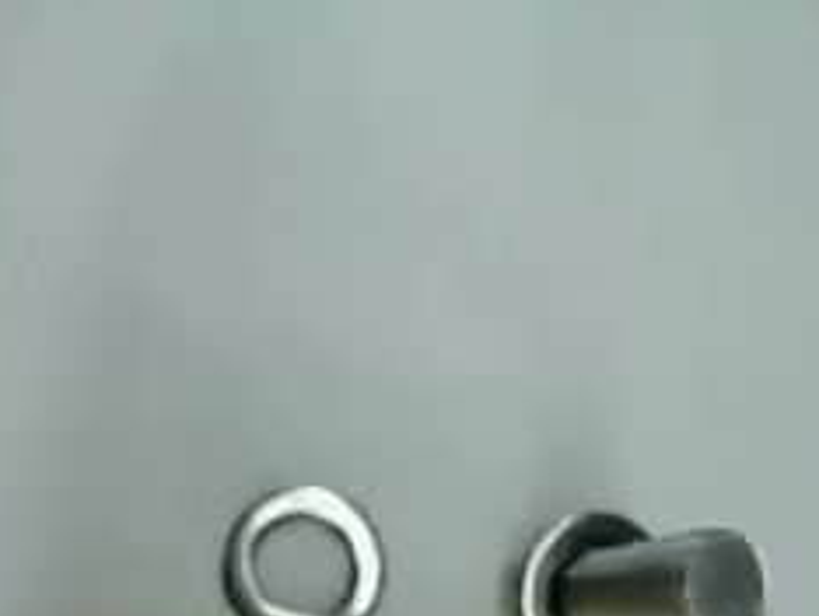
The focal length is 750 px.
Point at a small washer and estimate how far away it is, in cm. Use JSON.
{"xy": [323, 509], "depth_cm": 16.1}
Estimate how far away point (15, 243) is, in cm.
18.1
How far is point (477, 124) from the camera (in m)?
0.20
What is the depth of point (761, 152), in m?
0.21
